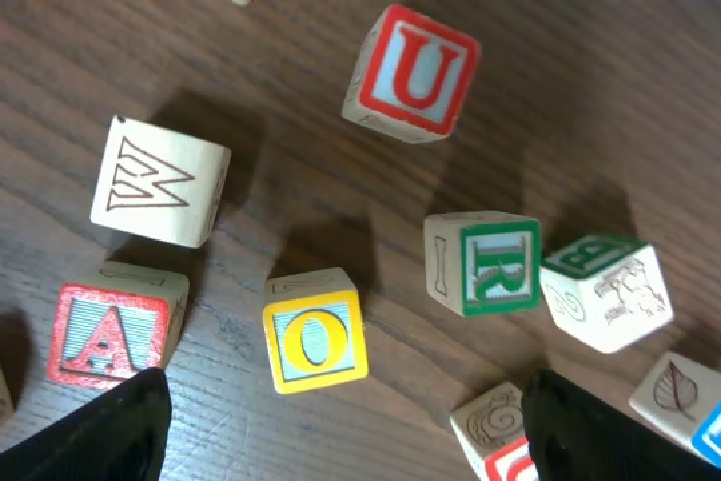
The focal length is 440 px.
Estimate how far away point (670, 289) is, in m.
0.186
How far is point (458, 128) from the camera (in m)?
0.159
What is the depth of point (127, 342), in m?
0.122
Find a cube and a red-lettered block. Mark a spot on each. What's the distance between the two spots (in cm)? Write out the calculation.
Cube: pixel (162, 174), depth ≈ 11.7 cm
Red-lettered block: pixel (120, 307), depth ≈ 12.1 cm
Difference in the image plane ≈ 3.9 cm
Depth difference = 12.1 − 11.7 = 0.4 cm
Total distance = √(difference in the image plane² + depth difference²) = √(3.9² + 0.4²) = 3.9 cm
